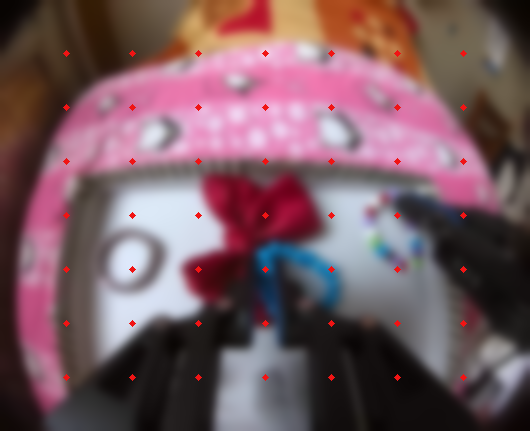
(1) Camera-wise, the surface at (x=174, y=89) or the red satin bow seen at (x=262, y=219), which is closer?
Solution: The red satin bow seen at (x=262, y=219).
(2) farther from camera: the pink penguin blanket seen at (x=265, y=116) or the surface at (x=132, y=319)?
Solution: The pink penguin blanket seen at (x=265, y=116).
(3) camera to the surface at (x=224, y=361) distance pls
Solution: Around 0.114 meters.
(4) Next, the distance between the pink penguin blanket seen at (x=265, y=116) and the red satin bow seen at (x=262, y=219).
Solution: Around 0.117 meters.
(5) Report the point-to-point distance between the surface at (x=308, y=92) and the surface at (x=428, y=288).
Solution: Around 0.246 meters.
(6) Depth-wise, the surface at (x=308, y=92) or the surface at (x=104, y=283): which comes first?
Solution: The surface at (x=104, y=283).
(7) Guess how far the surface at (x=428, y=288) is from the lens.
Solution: Around 0.140 meters.
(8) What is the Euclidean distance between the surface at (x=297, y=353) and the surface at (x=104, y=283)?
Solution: Around 0.156 meters.
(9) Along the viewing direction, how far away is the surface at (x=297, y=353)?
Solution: Around 0.119 meters.
